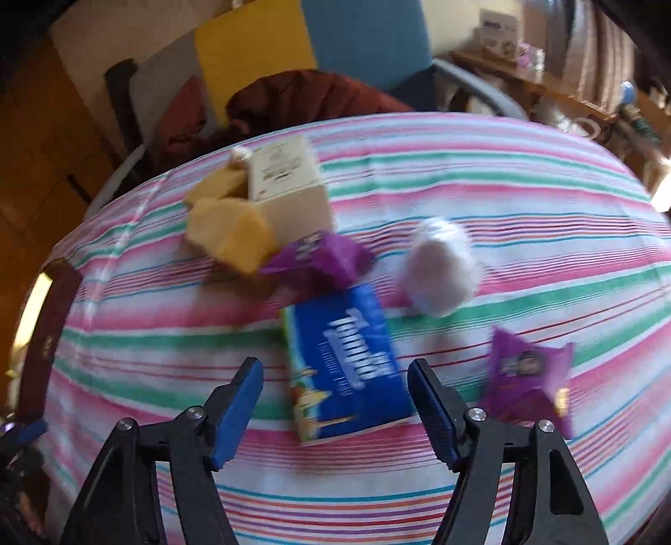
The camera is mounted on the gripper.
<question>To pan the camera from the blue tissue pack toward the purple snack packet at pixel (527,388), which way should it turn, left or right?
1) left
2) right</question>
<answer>2</answer>
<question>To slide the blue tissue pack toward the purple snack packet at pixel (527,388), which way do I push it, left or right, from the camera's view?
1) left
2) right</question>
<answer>2</answer>
